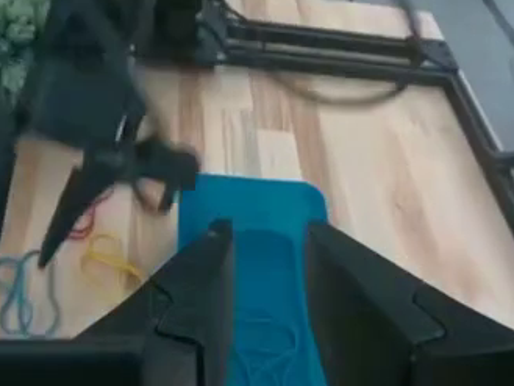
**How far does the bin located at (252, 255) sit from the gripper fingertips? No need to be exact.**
Estimated at 36 centimetres.

